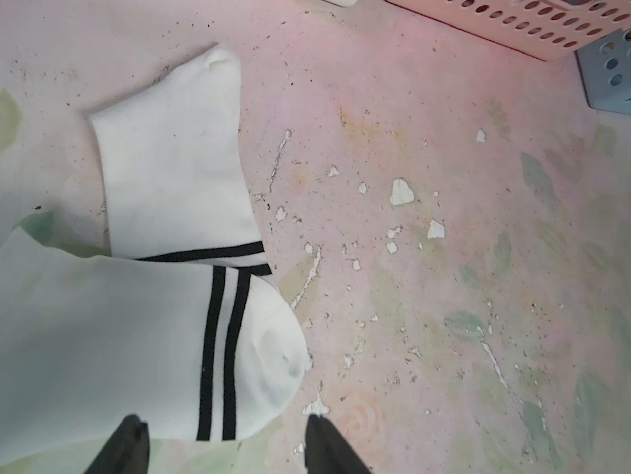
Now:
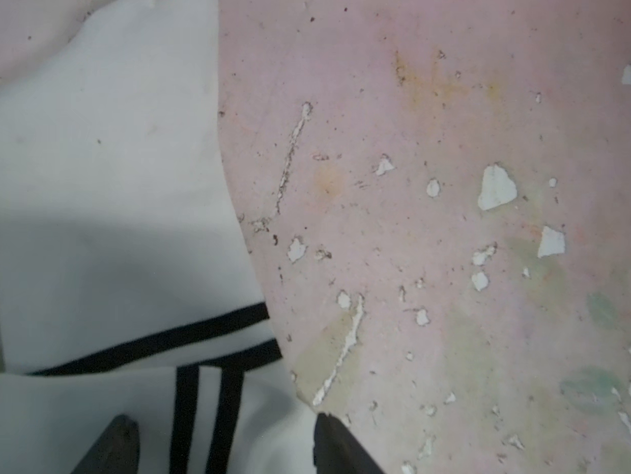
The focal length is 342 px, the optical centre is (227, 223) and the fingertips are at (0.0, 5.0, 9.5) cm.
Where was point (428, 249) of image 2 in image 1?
[360, 224]
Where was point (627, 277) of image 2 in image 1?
[484, 257]
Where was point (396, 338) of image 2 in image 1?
[340, 275]
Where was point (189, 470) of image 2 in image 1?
[218, 327]
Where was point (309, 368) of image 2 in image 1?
[287, 287]
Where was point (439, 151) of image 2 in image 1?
[366, 166]
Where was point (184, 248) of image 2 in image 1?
[216, 203]
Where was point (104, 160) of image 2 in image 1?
[176, 146]
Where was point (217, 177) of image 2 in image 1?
[236, 165]
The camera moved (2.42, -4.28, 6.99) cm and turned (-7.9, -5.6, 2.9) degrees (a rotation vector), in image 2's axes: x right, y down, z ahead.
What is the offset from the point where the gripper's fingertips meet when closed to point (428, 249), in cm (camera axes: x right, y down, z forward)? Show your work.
Same point in image 1: (360, 224)
Lens distortion: small
Without the rotation = (360, 224) rotated by (7.9, 5.6, -2.9) degrees = (401, 167)
Shift in y = 167 − 249 = -82 px
Pixels from centre = 167 − 223 = -56 px
Depth = (focal length × move down − pixels from centre × move ahead) / shift = (342 × (-4.28) − (-56) × 6.99) / (-82) = (-1463.76 − (-391.44)) / (-82) = -1072.32 / (-82) = 13.1 cm
Right of the camera = (x − centre x) × depth / focal length = (428 − 227) × 13.1 / 342 = 7.7 cm
Down from the camera = (y − centre y) × depth / focal length = (249 − 223) × 13.1 / 342 = 1.0 cm
Offset = (right, down, depth) − fingertips = (7.7, 1.0, 13.1) − (0.0, 5.0, 9.5) = (7.7, -4.0, 3.6) cm
Would the fingertips close on that exact spot? no
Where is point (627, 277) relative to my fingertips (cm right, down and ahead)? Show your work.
Same point in image 1: (484, 257)
Lens distortion: small
Without the rotation = (484, 257) rotated by (7.9, 5.6, -2.9) degrees = (540, 196)
Shift in x = 540 − 627 = -87 px
Pixels from centre = 540 − 227 = 313 px
Depth = (focal length × move right − pixels from centre × move ahead) / shift = (342 × 2.42 − 313 × 6.99) / (-87) = (827.64 − 2187.87) / (-87) = -1360.23 / (-87) = 15.6 cm
Right of the camera ≈ 18.3 cm
Down from the camera ≈ 2.2 cm
Offset = (right, down, depth) − fingertips = (18.3, 2.2, 15.6) − (0.0, 5.0, 9.5) = (18.3, -2.8, 6.1) cm
Would the fingertips close on that exact spot? no
